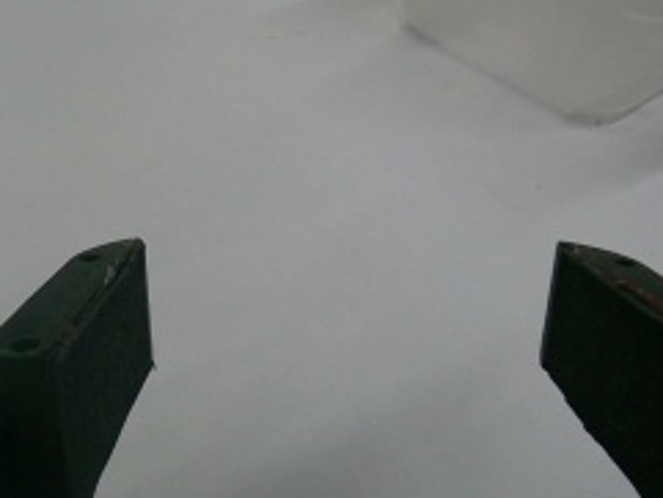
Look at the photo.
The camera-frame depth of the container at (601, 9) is 22.4 centimeters.
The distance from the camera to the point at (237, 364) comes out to 18.1 centimeters.
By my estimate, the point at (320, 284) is 20.2 centimeters from the camera.
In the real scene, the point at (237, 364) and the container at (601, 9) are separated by 18.2 centimeters, point to point.
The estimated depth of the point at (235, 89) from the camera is 28.2 centimeters.
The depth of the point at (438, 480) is 15.8 centimeters.
